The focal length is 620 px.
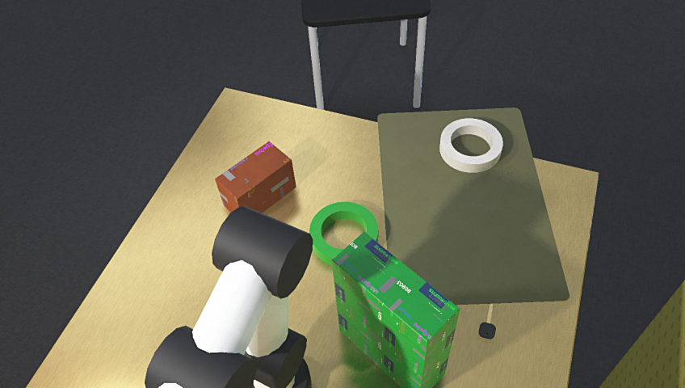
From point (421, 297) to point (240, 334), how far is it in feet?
0.754

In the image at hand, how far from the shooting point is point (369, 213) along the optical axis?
3.443ft

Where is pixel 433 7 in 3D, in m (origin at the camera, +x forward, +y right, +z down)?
(2.840, 0.414, -0.849)

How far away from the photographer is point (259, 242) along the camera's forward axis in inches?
25.39

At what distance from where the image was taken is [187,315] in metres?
0.977

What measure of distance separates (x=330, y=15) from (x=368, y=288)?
152.4 centimetres

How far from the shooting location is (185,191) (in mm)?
1126

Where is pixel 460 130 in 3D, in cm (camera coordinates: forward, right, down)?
(116.6, 22.0, -11.9)

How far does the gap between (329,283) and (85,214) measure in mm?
1513

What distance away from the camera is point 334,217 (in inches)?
41.91

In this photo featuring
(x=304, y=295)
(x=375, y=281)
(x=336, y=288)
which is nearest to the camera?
(x=375, y=281)

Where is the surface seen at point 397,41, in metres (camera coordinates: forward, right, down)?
(2.709, 0.237, -0.662)

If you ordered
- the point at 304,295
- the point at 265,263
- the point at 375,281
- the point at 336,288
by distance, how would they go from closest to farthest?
the point at 265,263, the point at 375,281, the point at 336,288, the point at 304,295

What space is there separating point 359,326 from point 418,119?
491 millimetres

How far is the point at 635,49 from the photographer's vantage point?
2.610 m

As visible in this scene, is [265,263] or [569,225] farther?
[569,225]

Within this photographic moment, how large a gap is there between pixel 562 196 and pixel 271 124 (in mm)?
556

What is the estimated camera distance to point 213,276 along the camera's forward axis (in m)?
1.018

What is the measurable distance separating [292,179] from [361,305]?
1.167 ft

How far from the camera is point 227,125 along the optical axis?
4.005ft

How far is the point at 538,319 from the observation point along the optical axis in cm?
94.7

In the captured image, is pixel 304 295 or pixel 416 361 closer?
pixel 416 361

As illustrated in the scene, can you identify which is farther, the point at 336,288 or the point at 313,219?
the point at 313,219
